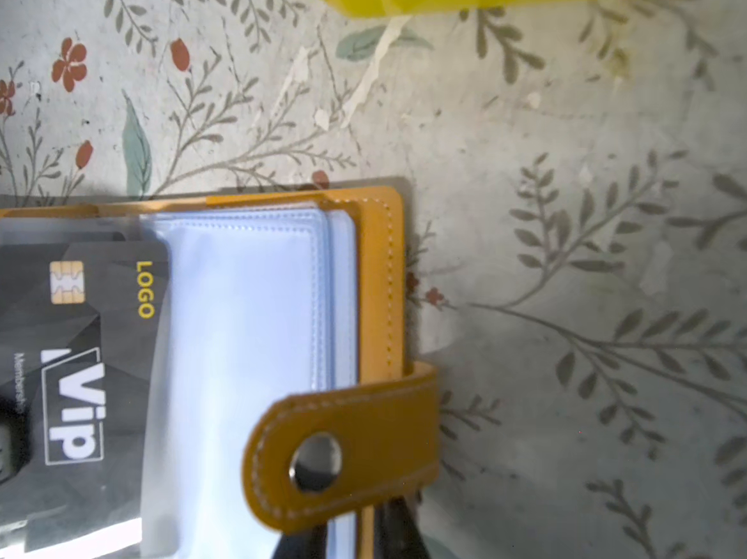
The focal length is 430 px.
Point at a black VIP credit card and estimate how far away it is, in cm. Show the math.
Location: (63, 308)
Edges: (62, 243), (78, 537)
Size in the image = sqrt((78 - 62)^2 + (537 - 243)^2) = 294 px
Physical size: about 7.8 cm
Distance = focal length * physical size / size in the image = 430 * 7.8 / 294 = 11.4 cm
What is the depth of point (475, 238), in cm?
10.0
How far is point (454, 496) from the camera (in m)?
0.105
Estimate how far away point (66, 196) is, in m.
0.150
